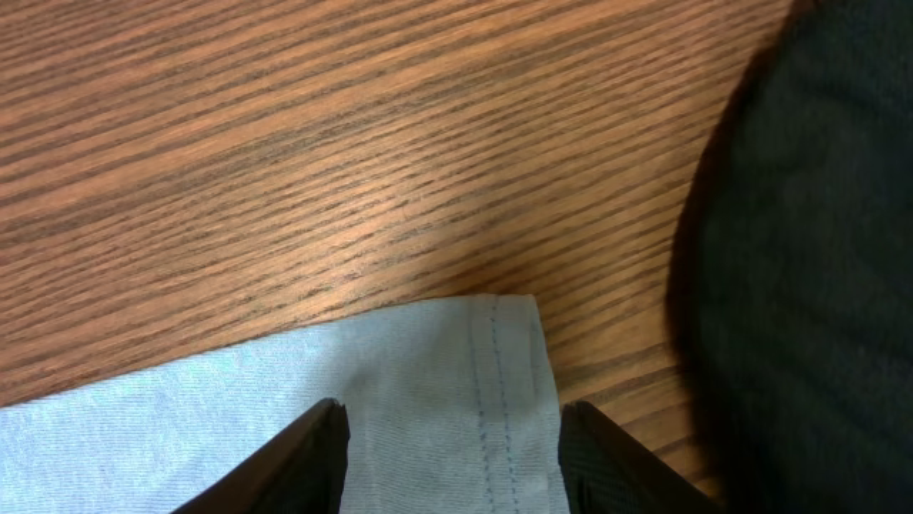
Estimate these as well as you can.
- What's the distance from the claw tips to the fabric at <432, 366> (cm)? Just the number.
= 2.8
